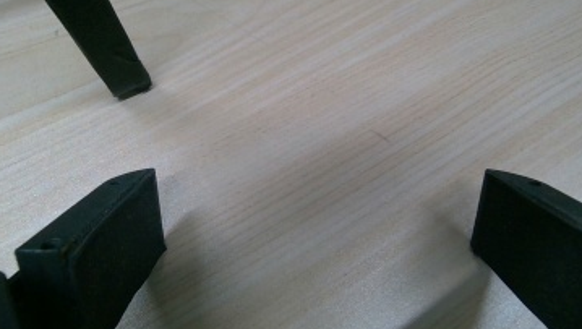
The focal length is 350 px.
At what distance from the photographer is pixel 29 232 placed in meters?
0.125

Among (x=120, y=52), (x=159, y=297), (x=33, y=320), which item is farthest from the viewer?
(x=120, y=52)

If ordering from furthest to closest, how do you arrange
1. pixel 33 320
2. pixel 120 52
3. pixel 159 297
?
pixel 120 52
pixel 159 297
pixel 33 320

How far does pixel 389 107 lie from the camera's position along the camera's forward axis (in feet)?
0.509

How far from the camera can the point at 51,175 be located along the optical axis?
0.135 m

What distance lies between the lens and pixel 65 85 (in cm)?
15.6

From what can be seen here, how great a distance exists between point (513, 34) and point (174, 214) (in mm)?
184

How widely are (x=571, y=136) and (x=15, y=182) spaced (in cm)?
22.8

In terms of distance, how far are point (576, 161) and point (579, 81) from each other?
1.82 inches

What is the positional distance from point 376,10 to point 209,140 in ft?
0.369

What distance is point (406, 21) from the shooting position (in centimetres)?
18.1

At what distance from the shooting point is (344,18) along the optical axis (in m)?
0.181

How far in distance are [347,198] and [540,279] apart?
0.068 meters

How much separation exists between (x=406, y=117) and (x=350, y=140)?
0.028 meters

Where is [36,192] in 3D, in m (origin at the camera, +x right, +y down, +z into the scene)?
(-0.097, 0.011, 0.132)

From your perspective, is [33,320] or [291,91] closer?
[33,320]

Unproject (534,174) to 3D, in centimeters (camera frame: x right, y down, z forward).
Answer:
(9.8, 0.4, 14.2)

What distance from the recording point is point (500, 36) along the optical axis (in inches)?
7.01

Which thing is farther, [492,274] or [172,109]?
[172,109]

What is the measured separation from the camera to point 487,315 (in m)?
0.117

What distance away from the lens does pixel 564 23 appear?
184mm

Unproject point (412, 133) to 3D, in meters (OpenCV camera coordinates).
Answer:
(0.051, -0.013, 0.149)

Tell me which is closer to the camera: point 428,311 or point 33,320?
point 33,320
